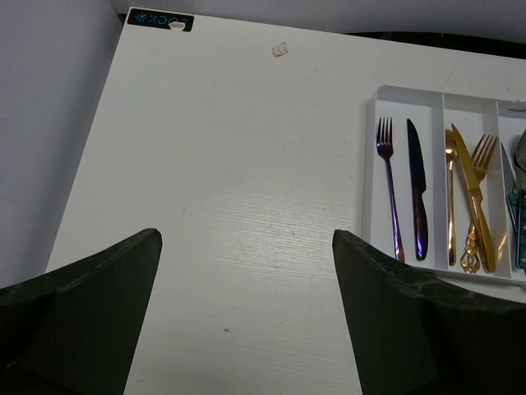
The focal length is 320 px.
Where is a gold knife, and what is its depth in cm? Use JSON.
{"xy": [470, 178], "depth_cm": 45.9}
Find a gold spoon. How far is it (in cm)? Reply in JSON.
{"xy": [452, 152], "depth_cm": 47.3}
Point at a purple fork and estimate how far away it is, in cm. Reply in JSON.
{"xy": [384, 135], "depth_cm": 48.6}
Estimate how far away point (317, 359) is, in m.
0.404
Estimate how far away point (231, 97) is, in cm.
50.8
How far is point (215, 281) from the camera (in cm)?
42.9
